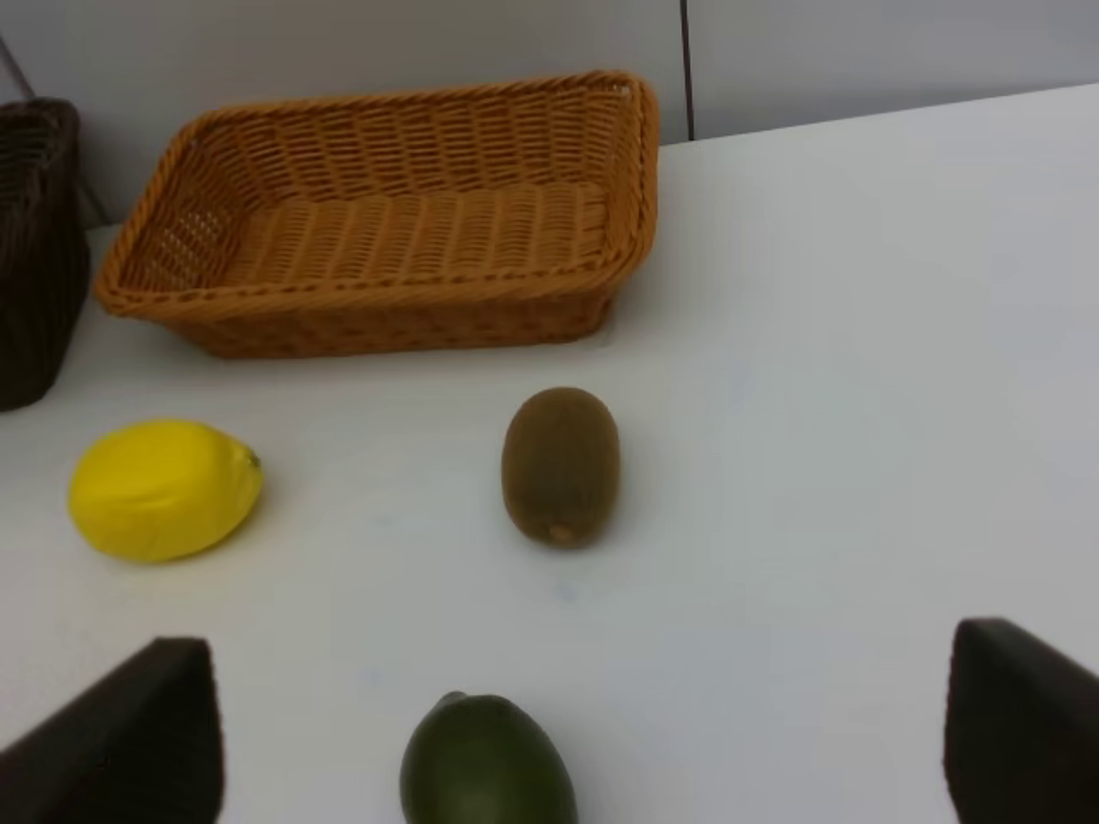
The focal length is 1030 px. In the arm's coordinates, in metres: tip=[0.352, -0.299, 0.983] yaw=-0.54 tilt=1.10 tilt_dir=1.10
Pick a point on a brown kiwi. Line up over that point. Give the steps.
Brown kiwi: pixel (558, 466)
Going straight down, the gripper lands: below the picture
Gap right in the picture: about -0.033 m
Gap up in the picture: about 0.218 m
Picture right, in the arm's axes = (cos(yaw), sin(yaw)) = (cos(-0.54), sin(-0.54)) = (0.858, -0.514)
Picture up, in the arm's axes = (-sin(yaw), cos(yaw)) = (0.514, 0.858)
Move = gap right * picture right + gap up * picture up = -0.033 * (0.858, -0.514) + 0.218 * (0.514, 0.858) = (0.084, 0.204) m
Goal = tip + move = (0.352, -0.299) + (0.084, 0.204) = (0.436, -0.095) m
Length of the move = sqrt(0.084^2 + 0.204^2) = 0.221 m
Lined up before moving (within 0.02 m)? 0.221 >= 0.02, so no
